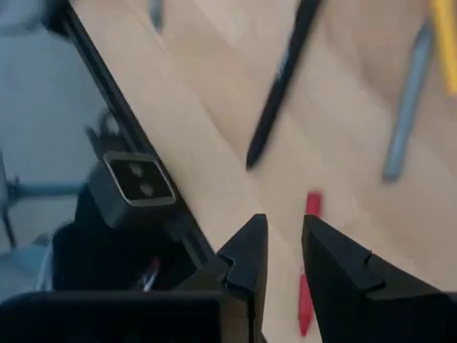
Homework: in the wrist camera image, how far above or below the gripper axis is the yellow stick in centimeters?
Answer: Up by 5.2 centimeters.
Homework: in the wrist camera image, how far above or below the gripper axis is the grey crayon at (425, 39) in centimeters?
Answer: Up by 6.5 centimeters.
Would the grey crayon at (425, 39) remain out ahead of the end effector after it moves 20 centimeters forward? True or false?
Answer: False.
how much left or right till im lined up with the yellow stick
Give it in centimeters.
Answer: Right by 8.7 centimeters.
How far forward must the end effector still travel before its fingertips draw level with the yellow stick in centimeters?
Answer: 7.0 centimeters.
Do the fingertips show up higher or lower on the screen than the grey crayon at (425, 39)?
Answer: Lower.
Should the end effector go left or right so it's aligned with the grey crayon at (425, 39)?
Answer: Right.
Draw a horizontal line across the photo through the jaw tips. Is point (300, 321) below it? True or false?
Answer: True.
